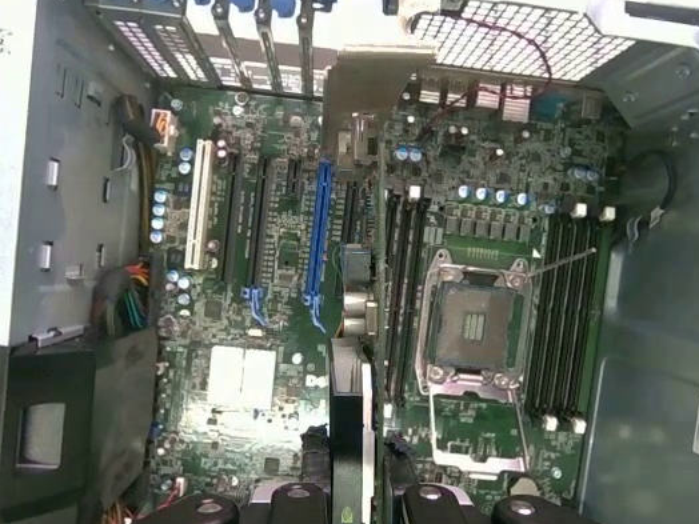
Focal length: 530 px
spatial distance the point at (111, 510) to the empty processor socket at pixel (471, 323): 26 cm
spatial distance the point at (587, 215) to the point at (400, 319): 15 cm
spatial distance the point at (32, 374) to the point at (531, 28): 28 cm
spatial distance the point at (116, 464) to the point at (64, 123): 19 cm
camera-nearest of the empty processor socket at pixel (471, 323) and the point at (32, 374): the point at (32, 374)
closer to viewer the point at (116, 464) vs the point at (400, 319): the point at (116, 464)
